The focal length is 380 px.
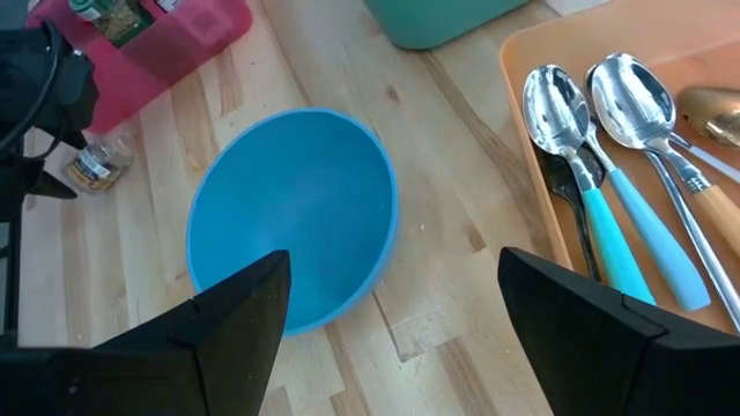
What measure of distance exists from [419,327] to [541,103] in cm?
16.3

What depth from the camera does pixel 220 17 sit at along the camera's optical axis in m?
0.390

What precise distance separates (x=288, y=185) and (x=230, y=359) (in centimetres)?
24.1

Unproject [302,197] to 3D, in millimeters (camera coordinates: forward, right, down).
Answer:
(306, -53, -7)

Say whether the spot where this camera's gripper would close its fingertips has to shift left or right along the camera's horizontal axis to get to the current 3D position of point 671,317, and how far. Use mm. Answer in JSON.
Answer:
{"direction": "right", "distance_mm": 43}

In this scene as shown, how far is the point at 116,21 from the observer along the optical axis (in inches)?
14.05

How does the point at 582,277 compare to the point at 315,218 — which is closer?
the point at 582,277

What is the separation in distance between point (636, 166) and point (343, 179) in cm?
19.8

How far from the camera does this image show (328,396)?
0.261 meters

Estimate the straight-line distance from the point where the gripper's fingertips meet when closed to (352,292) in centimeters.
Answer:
16.0

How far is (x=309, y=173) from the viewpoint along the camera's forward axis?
29.9 centimetres

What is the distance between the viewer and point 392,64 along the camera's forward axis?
33.7cm

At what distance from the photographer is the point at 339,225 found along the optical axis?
29.1cm

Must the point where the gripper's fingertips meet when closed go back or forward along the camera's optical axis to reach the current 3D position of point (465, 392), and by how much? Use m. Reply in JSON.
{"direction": "forward", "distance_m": 0.125}

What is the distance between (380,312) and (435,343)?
0.141 feet

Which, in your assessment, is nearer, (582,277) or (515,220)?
(582,277)

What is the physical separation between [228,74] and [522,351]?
380 mm

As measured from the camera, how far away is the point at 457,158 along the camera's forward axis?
0.942 ft

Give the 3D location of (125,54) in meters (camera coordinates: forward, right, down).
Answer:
(0.375, -0.243, -0.151)

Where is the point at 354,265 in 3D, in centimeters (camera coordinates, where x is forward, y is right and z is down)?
(27.2, -1.0, 4.3)

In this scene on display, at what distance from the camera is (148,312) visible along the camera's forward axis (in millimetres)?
337

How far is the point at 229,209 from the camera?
282mm

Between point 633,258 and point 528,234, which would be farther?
point 528,234

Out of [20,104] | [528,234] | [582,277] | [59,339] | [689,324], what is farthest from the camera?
[59,339]

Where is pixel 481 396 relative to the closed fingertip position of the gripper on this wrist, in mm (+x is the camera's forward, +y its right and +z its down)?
(122, 60, 99)

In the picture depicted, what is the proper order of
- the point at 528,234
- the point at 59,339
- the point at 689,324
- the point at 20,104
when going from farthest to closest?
the point at 59,339
the point at 20,104
the point at 528,234
the point at 689,324

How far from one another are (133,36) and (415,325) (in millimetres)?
382
